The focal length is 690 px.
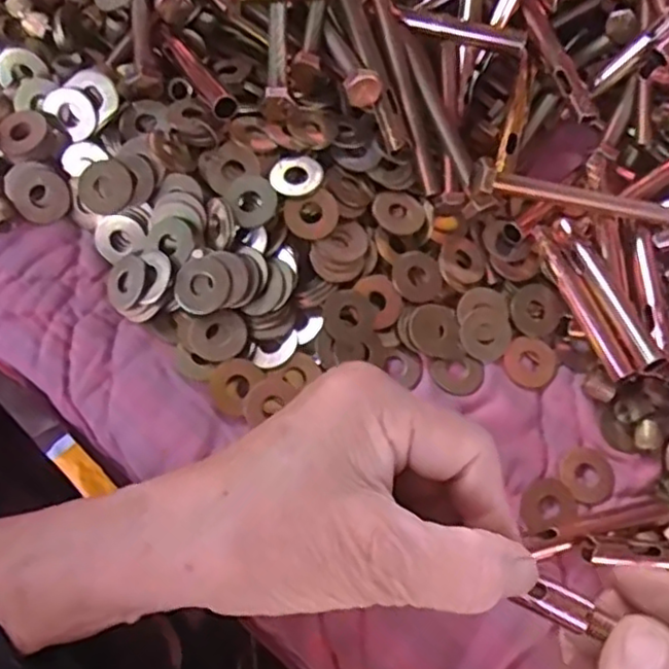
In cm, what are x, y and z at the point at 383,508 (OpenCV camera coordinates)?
(1.4, 4.9, 19.3)

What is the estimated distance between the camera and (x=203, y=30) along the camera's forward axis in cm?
36.1

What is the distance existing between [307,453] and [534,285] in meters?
0.181

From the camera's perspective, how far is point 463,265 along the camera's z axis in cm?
33.2

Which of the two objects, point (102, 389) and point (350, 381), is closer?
point (350, 381)

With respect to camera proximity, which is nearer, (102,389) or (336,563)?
(336,563)

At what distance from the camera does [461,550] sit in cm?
19.1

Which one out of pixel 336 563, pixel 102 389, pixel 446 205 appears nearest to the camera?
pixel 336 563

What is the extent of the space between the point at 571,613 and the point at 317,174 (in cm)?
20.7

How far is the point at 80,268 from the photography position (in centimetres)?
31.5

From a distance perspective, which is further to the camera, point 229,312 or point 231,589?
point 229,312

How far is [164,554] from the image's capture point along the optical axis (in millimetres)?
191

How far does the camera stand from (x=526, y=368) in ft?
1.060

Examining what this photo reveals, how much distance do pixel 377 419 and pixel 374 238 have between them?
0.142 metres

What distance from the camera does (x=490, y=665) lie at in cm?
27.3

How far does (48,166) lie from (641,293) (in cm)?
28.0

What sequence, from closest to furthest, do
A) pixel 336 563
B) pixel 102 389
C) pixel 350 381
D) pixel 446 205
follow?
pixel 336 563, pixel 350 381, pixel 102 389, pixel 446 205

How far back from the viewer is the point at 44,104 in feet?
1.058

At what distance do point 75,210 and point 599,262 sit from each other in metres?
0.248

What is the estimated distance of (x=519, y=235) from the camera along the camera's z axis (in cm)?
33.4

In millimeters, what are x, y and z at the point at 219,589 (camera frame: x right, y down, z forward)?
(-33, 72, 196)

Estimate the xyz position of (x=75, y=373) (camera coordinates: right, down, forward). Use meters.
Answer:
(-0.112, 0.017, 0.298)

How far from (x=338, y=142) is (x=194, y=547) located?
210 millimetres
